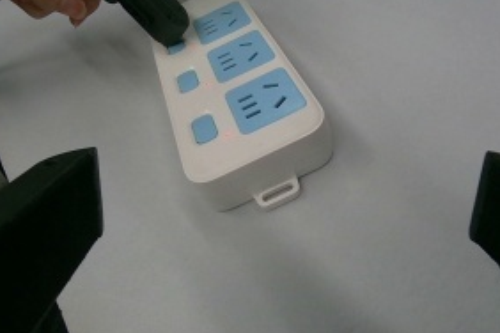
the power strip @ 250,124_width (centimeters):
7.0
